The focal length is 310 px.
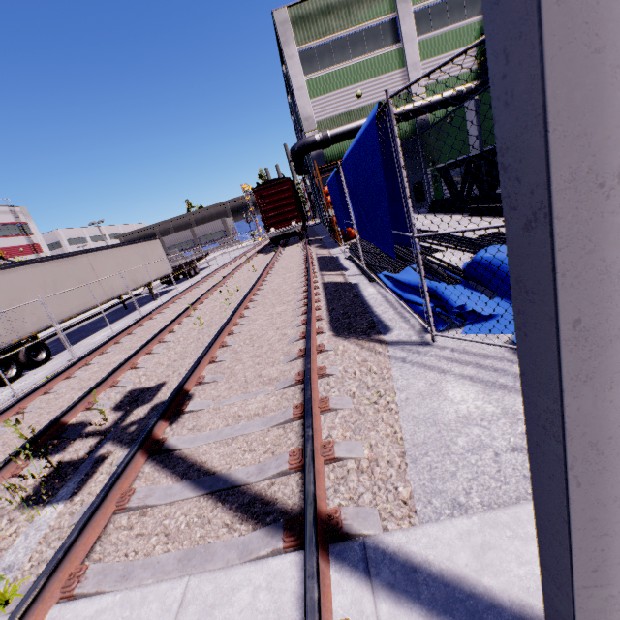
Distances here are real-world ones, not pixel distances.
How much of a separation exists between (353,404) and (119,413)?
161 inches

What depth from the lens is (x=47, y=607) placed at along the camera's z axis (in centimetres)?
224

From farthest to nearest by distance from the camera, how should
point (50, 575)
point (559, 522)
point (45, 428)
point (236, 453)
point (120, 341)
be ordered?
point (120, 341)
point (45, 428)
point (236, 453)
point (50, 575)
point (559, 522)

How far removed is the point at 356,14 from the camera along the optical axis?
68.3 ft

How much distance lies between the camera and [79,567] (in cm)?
247

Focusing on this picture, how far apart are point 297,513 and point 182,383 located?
309 centimetres

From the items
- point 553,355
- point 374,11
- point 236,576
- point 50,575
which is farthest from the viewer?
point 374,11

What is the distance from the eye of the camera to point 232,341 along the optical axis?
21.6 ft

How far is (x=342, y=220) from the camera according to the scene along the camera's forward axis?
10.6 meters

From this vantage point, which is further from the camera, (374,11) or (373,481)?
(374,11)

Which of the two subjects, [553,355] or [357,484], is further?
[357,484]

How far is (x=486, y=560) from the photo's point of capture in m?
1.76

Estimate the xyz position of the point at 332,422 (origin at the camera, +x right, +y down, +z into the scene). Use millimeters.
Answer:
(245, 1212, 3330)

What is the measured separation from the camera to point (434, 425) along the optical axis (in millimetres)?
3002

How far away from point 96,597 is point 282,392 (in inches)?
97.3

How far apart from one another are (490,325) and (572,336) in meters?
4.08

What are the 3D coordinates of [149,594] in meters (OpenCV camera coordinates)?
(-1.10, 1.96, 2.13)

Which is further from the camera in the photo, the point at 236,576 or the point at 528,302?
the point at 236,576

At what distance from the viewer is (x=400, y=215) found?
4781mm

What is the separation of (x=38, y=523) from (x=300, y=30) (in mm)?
27818

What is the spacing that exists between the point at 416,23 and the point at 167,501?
29.3 meters

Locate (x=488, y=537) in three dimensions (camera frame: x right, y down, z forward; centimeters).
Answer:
(107, 137, 186)

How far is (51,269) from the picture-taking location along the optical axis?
1362 cm
